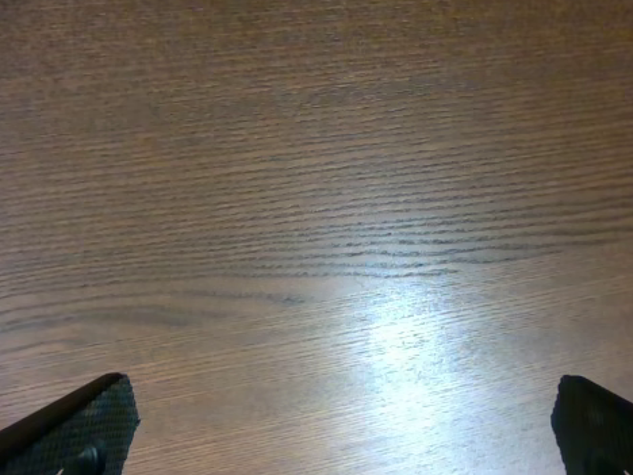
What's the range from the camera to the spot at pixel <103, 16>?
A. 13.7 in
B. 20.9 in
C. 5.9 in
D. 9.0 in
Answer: C
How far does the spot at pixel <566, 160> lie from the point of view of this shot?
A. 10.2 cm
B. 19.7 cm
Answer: B
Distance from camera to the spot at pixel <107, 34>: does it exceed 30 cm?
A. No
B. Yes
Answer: A
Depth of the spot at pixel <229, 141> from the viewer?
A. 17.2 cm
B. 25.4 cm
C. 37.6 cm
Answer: A
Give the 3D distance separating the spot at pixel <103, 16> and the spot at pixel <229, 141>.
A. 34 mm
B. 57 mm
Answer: B
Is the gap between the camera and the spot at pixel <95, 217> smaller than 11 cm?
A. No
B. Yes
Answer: A
